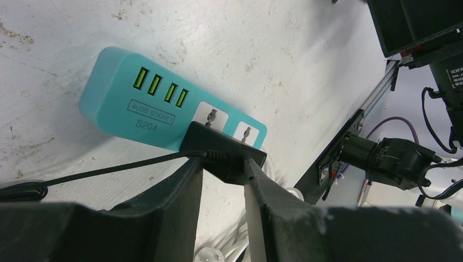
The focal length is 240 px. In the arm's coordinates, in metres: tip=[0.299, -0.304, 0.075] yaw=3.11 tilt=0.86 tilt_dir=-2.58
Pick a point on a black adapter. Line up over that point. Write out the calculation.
Black adapter: at (203, 139)
Spot straight below the gripper: (220, 159)
Offset right in the picture ≈ 0.002 m
Offset up in the picture ≈ 0.006 m
Picture right, in the arm's axes = (cos(yaw), sin(yaw)) = (cos(3.11), sin(3.11)) = (-1.000, 0.032)
Picture up, in the arm's axes = (-sin(yaw), cos(yaw)) = (-0.032, -1.000)
Move = offset right * picture right + offset up * picture up = 0.002 * (-1.000, 0.032) + 0.006 * (-0.032, -1.000) = (-0.002, -0.006) m
New position = tip + move = (0.299, -0.304) + (-0.002, -0.006) = (0.297, -0.310) m
Length of the move = sqrt((-0.002)^2 + (-0.006)^2) = 0.006 m
Lined up already (within 0.02 m)? 0.006 < 0.02, so yes
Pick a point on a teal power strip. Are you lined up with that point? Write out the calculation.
Teal power strip: at (142, 103)
Spot straight below the gripper: (220, 159)
Offset right in the picture ≈ -0.030 m
Offset up in the picture ≈ 0.035 m
Picture right, in the arm's axes = (cos(yaw), sin(yaw)) = (cos(3.11), sin(3.11)) = (-1.000, 0.032)
Picture up, in the arm's axes = (-sin(yaw), cos(yaw)) = (-0.032, -1.000)
Move = offset right * picture right + offset up * picture up = -0.030 * (-1.000, 0.032) + 0.035 * (-0.032, -1.000) = (0.029, -0.036) m
New position = tip + move = (0.299, -0.304) + (0.029, -0.036) = (0.328, -0.340) m
Length of the move = sqrt(0.029^2 + (-0.036)^2) = 0.046 m
Lined up (within 0.02 m)? 0.046 >= 0.02, so no
